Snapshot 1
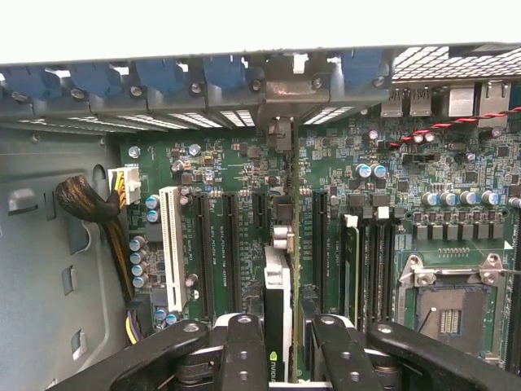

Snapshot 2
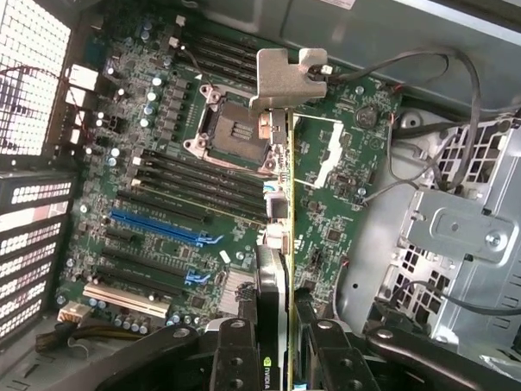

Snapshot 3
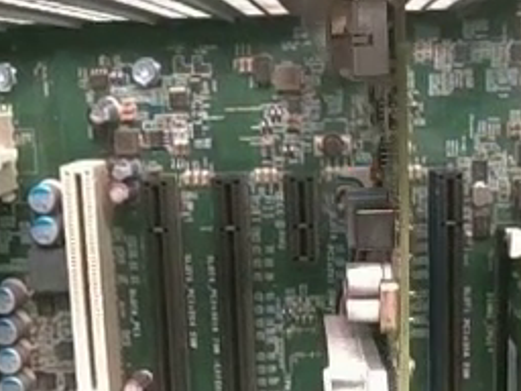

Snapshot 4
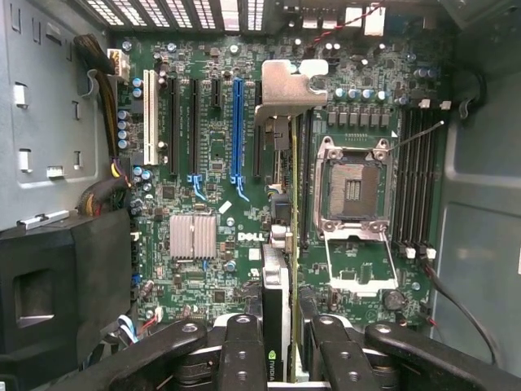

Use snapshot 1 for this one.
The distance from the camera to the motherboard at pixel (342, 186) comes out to 221 mm.
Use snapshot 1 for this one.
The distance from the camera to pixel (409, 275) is 228 mm.
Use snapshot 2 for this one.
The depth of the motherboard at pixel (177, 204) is 342 mm.
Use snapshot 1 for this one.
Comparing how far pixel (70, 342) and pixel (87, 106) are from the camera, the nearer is pixel (87, 106).
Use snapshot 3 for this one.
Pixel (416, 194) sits 229 mm from the camera.
